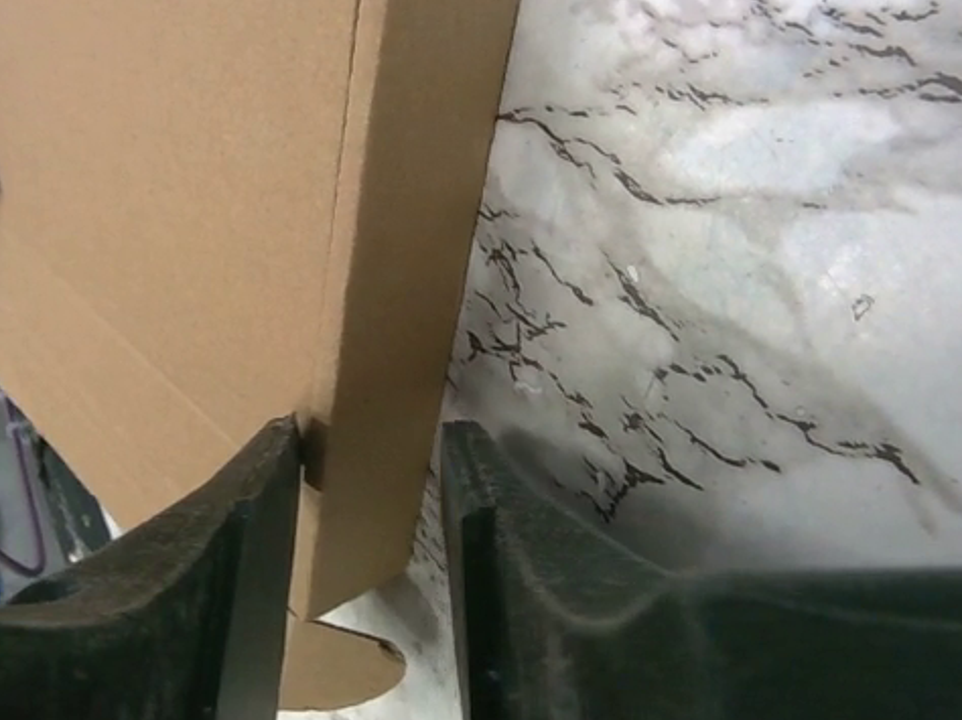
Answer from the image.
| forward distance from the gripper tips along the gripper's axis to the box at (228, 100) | 0.05 m |
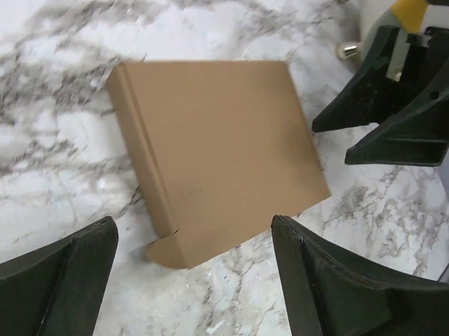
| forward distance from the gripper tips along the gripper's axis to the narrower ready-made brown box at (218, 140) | 0.11 m |
